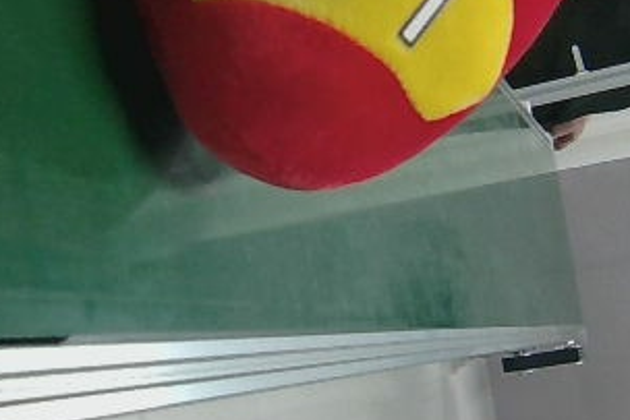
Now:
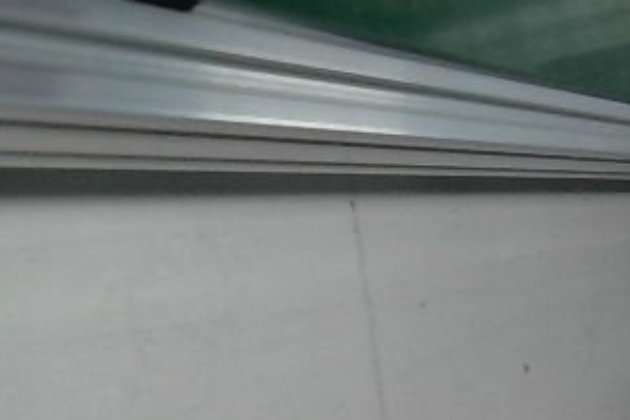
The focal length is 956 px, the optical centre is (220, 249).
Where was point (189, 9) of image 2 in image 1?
[59, 342]
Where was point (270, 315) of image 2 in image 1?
out of view
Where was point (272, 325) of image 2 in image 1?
out of view
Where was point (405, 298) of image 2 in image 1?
out of view
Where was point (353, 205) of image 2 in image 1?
hidden
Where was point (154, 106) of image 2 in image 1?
out of view
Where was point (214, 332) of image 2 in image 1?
out of view
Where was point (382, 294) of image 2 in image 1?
out of view
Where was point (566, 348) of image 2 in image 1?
out of view
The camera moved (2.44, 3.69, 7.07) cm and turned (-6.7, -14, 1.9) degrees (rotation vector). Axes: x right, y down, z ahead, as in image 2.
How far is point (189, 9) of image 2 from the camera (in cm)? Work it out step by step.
Match in image 1: (59, 342)
Lens distortion: small
With the camera's turn undone = (59, 342) rotated by (6.7, 14, -1.9) degrees = (296, 230)
Parallax in y = 230 − 9 = 221 px
Pixels from centre = 230 − 249 = -19 px
Depth = (focal length × move down − pixels from centre × move ahead) ÷ parallax = (956 × 3.69 − (-19) × 7.07) ÷ 221 = (3527.64 − (-134.33)) ÷ 221 = 3661.97 ÷ 221 = 16.6 cm
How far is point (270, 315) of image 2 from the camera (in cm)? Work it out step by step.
Match in image 1: out of view, so can't triangulate
Depth by eye ≈ 49.7 cm
